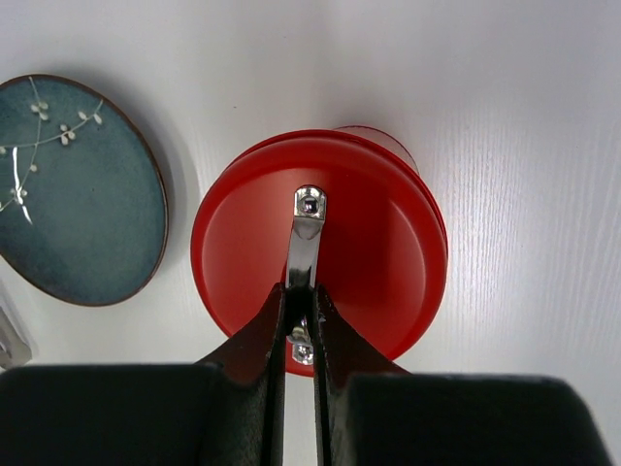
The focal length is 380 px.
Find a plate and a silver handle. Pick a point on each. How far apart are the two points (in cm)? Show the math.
Plate: at (78, 193), depth ~ 35.7 cm
Silver handle: at (307, 233), depth ~ 13.4 cm
Offset across the image ~ 22.3 cm
Depth offset = 35.7 - 13.4 = 22.3 cm
Total distance = sqrt(offset across the image**2 + depth offset**2) = sqrt(22.3**2 + 22.3**2) = 31.5 cm
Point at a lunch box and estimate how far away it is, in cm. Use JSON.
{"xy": [388, 262], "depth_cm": 15.0}
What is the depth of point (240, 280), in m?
0.162
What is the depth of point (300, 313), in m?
0.111
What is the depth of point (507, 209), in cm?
29.0
